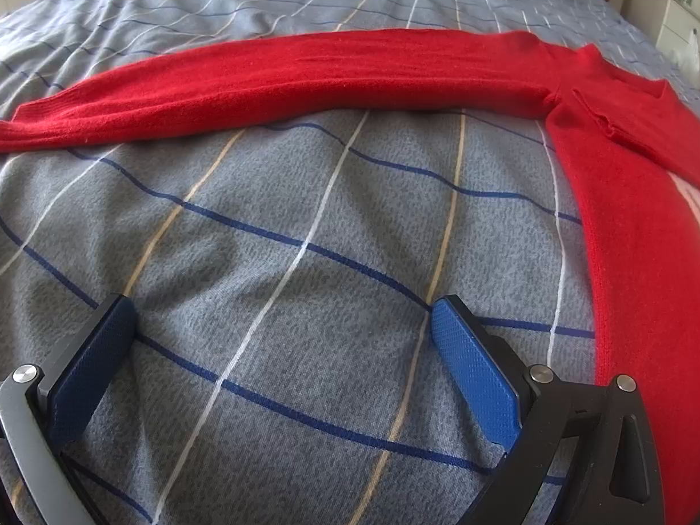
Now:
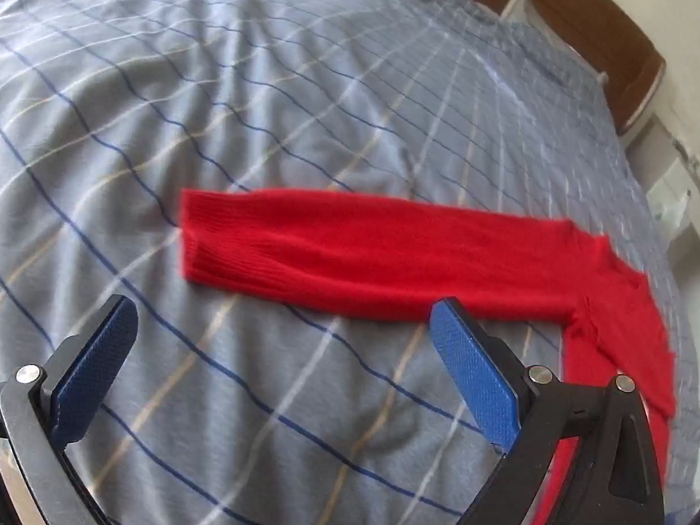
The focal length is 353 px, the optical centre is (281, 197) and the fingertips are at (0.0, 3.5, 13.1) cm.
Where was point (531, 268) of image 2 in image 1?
[460, 66]
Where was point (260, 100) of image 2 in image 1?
[111, 34]
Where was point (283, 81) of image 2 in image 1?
[137, 15]
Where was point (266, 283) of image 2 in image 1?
[58, 132]
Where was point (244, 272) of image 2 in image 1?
[40, 131]
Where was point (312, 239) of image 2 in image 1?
[124, 96]
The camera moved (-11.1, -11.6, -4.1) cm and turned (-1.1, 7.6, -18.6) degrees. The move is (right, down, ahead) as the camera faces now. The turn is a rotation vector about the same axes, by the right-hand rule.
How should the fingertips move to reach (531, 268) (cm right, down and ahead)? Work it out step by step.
In image 1: (460, 66)
Lens distortion: too large to triangulate
Depth ≈ 25.3 cm
Right of the camera ≈ 22.2 cm
Down from the camera ≈ 6.4 cm
From the fingertips = (right, down, depth) - fingertips = (22.2, 6.4, 25.3) - (0.0, 3.5, 13.1) = (22.2, 2.9, 12.2) cm
Would closing now pinch that exact spot? no
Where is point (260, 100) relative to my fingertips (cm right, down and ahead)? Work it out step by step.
In image 1: (111, 34)
Lens distortion: too large to triangulate
Depth ≈ 28.2 cm
Right of the camera ≈ -1.8 cm
Down from the camera ≈ -7.9 cm
From the fingertips = (right, down, depth) - fingertips = (-1.8, -7.9, 28.2) - (0.0, 3.5, 13.1) = (-1.8, -11.4, 15.1) cm
Would closing now pinch that exact spot? no
